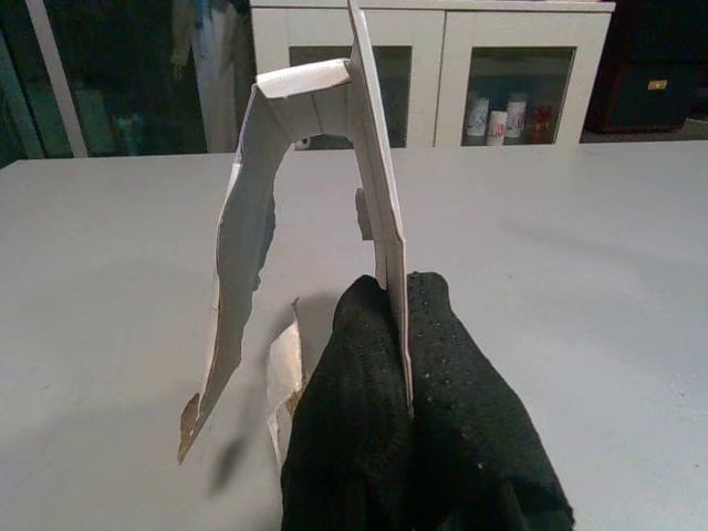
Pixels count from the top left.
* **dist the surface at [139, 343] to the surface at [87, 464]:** 86 millimetres.
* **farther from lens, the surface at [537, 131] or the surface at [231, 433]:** The surface at [537, 131].
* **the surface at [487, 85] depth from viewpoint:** 941 millimetres.
